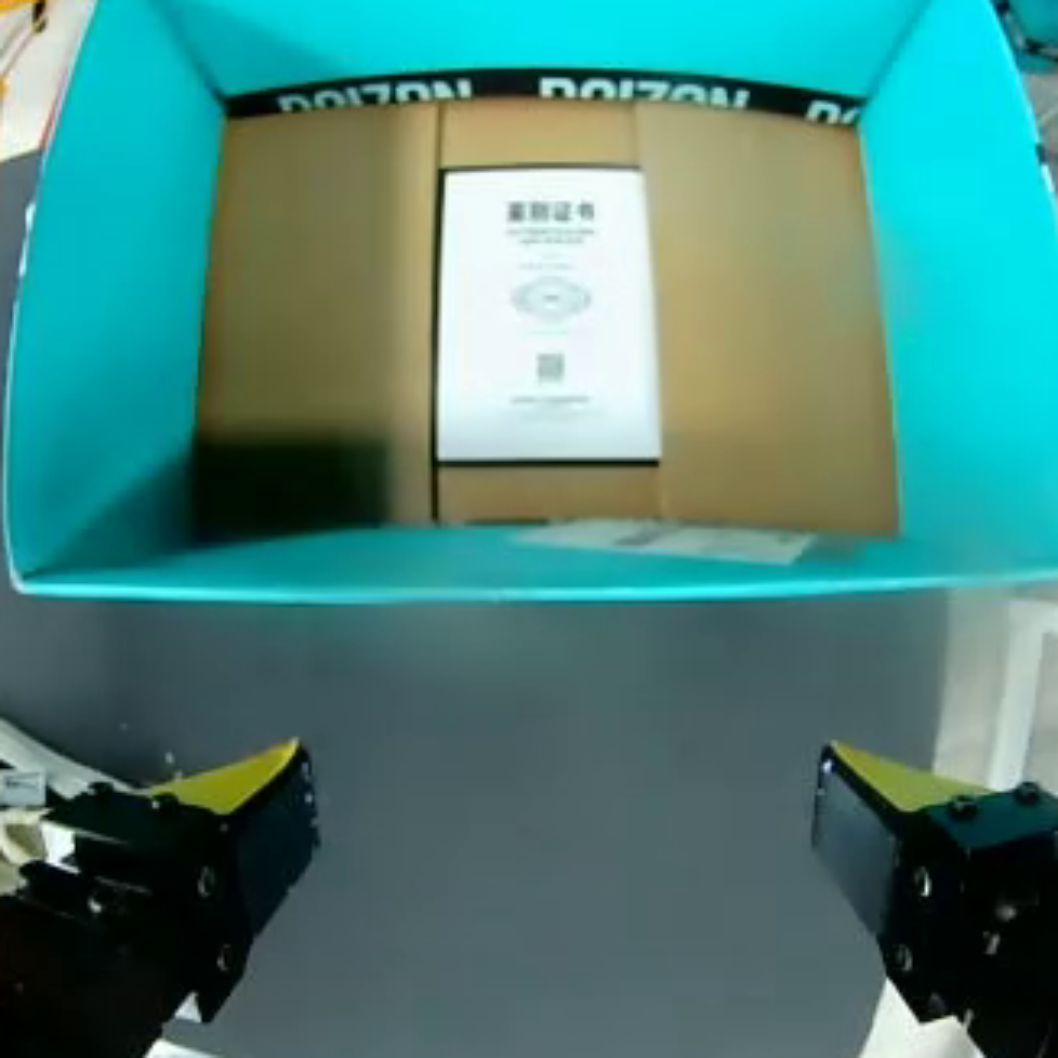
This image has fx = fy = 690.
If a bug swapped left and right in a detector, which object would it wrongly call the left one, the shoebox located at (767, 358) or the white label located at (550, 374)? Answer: the shoebox
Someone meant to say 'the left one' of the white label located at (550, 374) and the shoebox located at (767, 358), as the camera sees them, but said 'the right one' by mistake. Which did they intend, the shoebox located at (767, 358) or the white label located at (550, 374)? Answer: the white label
